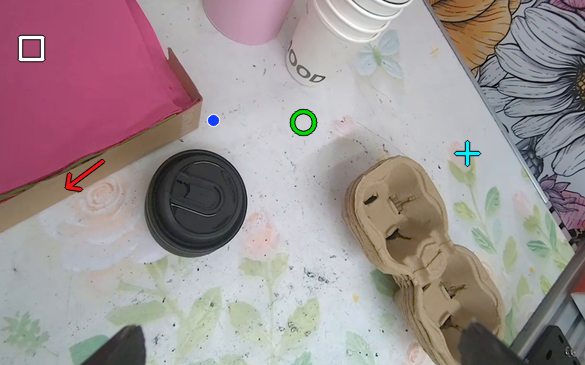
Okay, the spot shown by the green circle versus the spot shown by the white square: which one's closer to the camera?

spot shown by the white square

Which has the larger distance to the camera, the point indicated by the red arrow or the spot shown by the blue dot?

spot shown by the blue dot

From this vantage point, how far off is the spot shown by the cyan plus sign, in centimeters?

49.7

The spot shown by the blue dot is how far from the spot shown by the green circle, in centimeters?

11.1

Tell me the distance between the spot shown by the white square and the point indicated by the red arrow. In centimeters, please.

11.6

